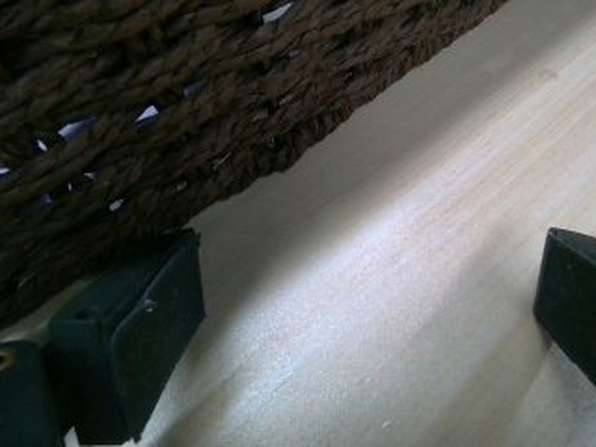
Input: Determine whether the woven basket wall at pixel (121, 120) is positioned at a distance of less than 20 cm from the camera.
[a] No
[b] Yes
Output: b
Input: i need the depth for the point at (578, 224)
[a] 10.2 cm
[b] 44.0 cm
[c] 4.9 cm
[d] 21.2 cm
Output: a
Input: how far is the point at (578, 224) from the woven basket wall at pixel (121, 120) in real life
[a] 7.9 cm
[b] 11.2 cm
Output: b
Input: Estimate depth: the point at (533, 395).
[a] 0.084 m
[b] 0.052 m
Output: a
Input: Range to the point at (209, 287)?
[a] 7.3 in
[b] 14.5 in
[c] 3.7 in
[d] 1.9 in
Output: c
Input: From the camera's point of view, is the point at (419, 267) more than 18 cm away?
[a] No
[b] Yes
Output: a
